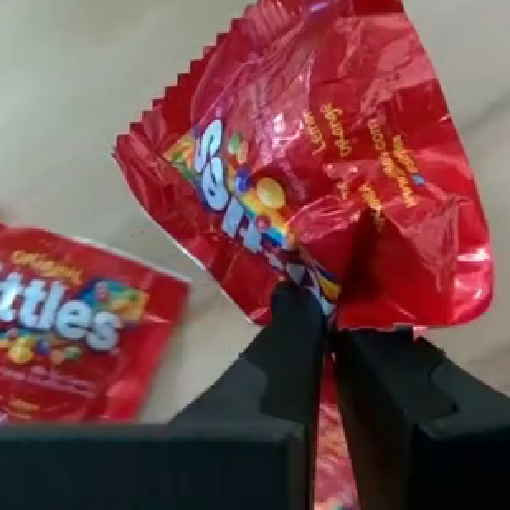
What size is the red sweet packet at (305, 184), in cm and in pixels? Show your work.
Physical size ≈ 6.1 cm
Edges: (233, 20), (369, 327)
Size in pixels = sqrt((369 - 233)^2 + (327 - 20)^2) = 336 px
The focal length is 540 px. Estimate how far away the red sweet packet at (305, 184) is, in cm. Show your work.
Depth = focal length * physical size / size in pixels = 540 * 6.1 / 336 = 9.8 cm
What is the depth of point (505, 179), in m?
0.14
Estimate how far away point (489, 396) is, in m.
0.06
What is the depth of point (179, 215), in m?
0.12
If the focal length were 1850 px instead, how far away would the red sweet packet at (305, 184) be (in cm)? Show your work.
Depth = focal length * physical size / size in pixels = 1850 * 6.1 / 336 = 33.6 cm
